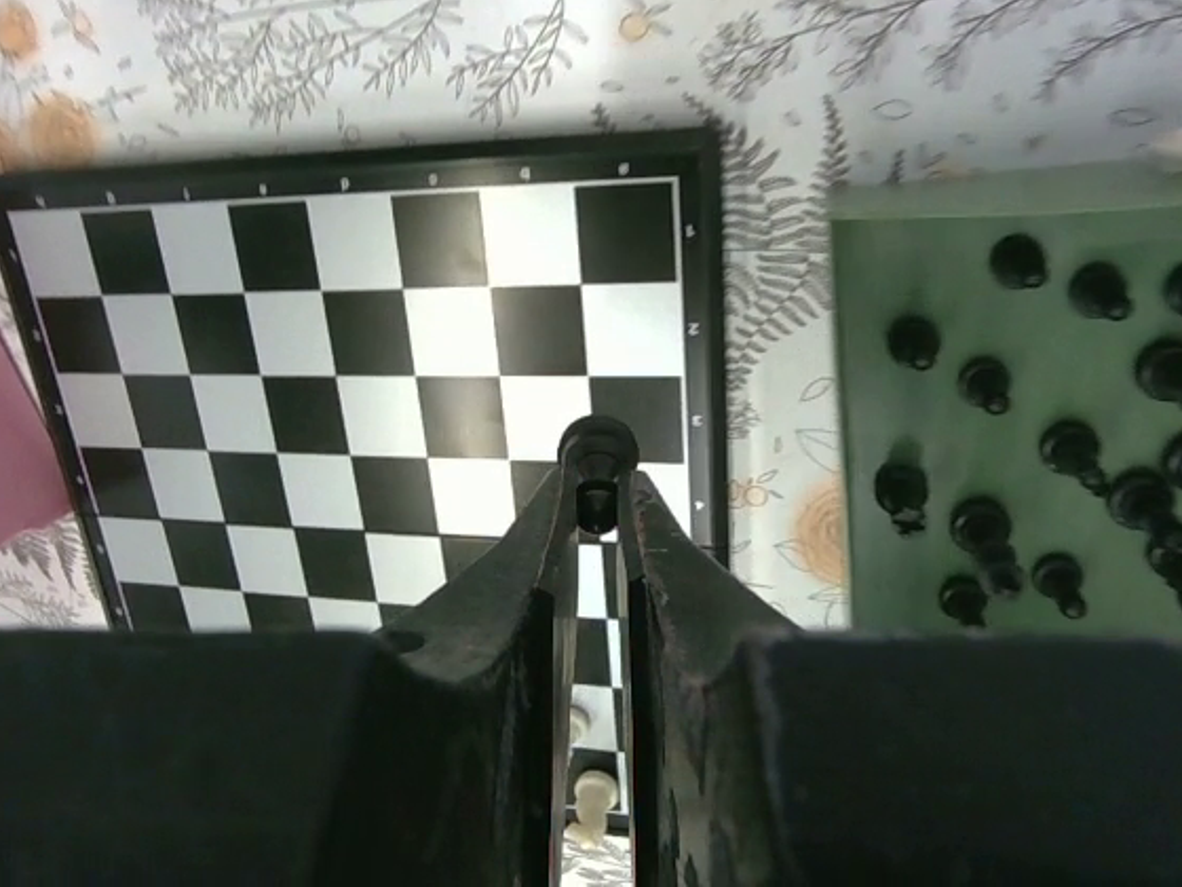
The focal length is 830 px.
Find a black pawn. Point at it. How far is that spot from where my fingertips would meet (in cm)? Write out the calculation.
Where the fingertips would meet: at (593, 497), depth: about 14.9 cm
Black pawn: at (1098, 294), depth: about 24.5 cm
Ahead = object depth - fingertip depth = 24.5 - 14.9 = 9.6 cm
Right of the fingertips: about 15.0 cm
Down from the fingertips: about -4.8 cm
Straight-line distance = sqrt(ahead^2 + right^2 + down^2) = sqrt(9.6^2 + 15.0^2 + (-4.8)^2) = 18.4 cm
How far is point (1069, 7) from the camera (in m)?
0.230
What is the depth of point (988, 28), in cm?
23.6
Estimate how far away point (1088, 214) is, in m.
0.244
